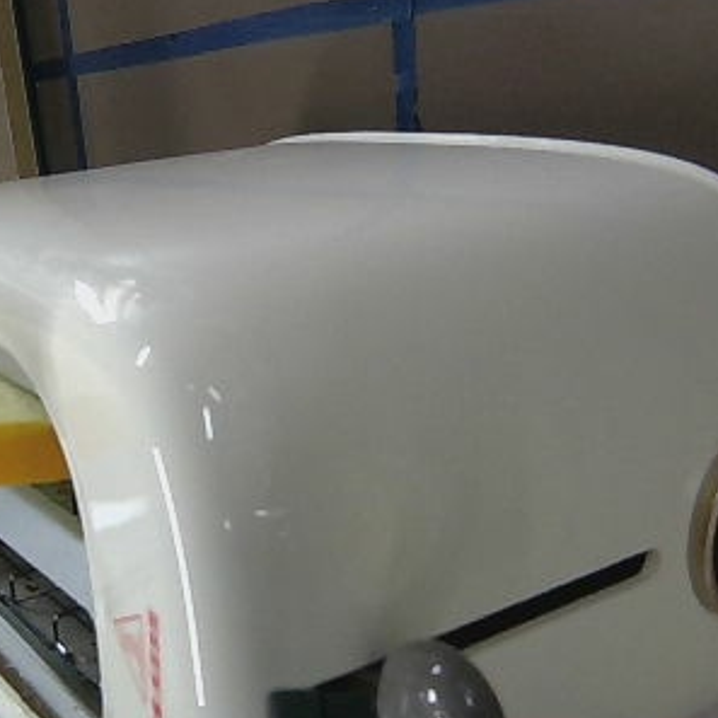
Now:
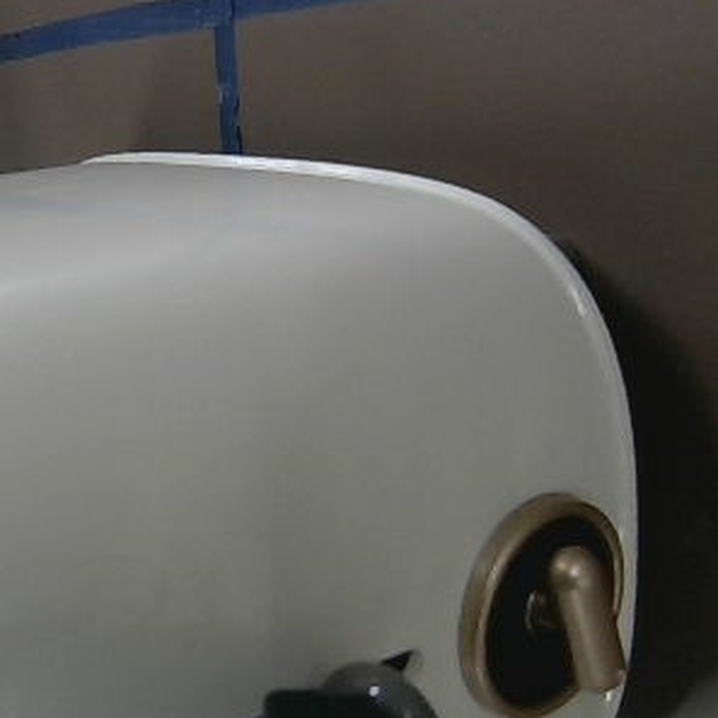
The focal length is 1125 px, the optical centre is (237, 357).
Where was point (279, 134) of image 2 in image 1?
[458, 117]
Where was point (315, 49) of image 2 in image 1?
[500, 39]
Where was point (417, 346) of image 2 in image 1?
[657, 287]
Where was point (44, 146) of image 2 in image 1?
[199, 139]
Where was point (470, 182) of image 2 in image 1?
[669, 150]
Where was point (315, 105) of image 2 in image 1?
[498, 89]
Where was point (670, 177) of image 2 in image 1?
out of view
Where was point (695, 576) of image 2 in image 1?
out of view
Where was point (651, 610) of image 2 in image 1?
out of view
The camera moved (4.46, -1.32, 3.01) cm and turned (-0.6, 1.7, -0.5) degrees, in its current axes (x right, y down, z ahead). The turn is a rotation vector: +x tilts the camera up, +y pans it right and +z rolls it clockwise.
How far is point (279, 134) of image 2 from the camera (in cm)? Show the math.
In image 1: (458, 117)
Lens distortion: small
With the camera's turn undone = (458, 117) rotated by (0.6, -1.7, 0.5) degrees = (426, 108)
Parallax in x = 426 − 279 = 147 px
Pixels from centre = 426 − 237 = 189 px
Depth = (focal length × move right − pixels from centre × move ahead) / parallax = (1125 × 4.46 − 189 × 3.01) / 147 = (5017.5 − 568.89) / 147 = 4448.61 / 147 = 30.3 cm
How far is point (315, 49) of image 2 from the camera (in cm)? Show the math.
In image 1: (500, 39)
Lens distortion: small
With the camera's turn undone = (500, 39) rotated by (0.6, -1.7, 0.5) degrees = (469, 31)
Parallax in x = 469 − 315 = 154 px
Pixels from centre = 469 − 237 = 232 px
Depth = (focal length × move right − pixels from centre × move ahead) / parallax = (1125 × 4.46 − 232 × 3.01) / 154 = (5017.5 − 698.32) / 154 = 4319.18 / 154 = 28.0 cm
